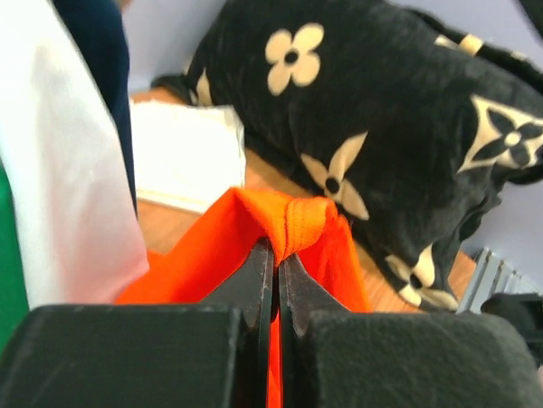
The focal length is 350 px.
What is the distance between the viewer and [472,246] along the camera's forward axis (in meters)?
0.758

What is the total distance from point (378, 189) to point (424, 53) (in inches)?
8.10

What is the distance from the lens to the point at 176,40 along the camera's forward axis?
733mm

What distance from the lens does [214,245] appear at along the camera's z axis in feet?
0.520

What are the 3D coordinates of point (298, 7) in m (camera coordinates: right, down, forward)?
(0.043, -0.317, 0.567)

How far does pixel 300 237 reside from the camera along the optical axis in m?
0.122

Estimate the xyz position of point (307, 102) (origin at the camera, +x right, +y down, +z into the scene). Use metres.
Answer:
(0.056, -0.160, 0.554)

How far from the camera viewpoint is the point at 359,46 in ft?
1.718

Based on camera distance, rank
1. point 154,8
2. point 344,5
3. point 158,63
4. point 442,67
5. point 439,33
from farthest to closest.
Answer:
point 158,63 → point 154,8 → point 439,33 → point 344,5 → point 442,67

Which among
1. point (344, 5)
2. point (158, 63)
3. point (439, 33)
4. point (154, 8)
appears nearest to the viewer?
point (344, 5)

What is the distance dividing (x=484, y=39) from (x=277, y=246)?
69.1 cm

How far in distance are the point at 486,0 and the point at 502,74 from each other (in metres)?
0.176

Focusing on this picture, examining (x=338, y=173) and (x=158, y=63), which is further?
(x=158, y=63)

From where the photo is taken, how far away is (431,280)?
1.809 feet

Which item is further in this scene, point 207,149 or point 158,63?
point 158,63

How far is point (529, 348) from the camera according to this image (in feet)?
1.333

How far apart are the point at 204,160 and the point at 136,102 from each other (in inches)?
8.08

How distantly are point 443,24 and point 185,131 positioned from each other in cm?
48.7

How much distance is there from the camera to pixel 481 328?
0.108 feet

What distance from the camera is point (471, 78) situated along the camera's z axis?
19.27 inches

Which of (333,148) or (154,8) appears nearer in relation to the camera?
(333,148)

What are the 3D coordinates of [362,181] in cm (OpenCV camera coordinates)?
(14.0, -3.4, 54.3)

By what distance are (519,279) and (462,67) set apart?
48.0 cm
